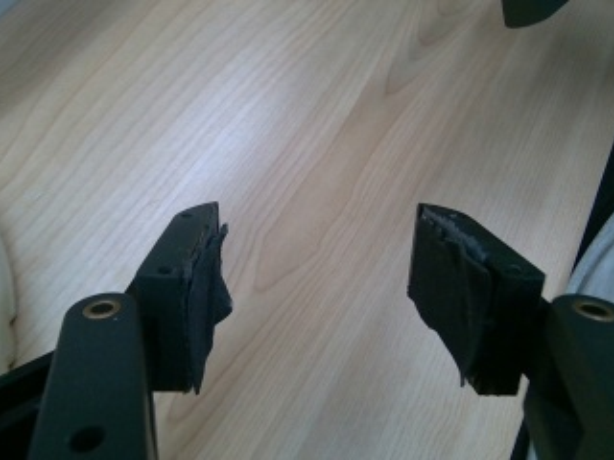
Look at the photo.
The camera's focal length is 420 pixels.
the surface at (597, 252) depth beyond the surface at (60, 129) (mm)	56
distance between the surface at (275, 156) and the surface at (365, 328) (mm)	88
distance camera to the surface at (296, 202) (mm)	191
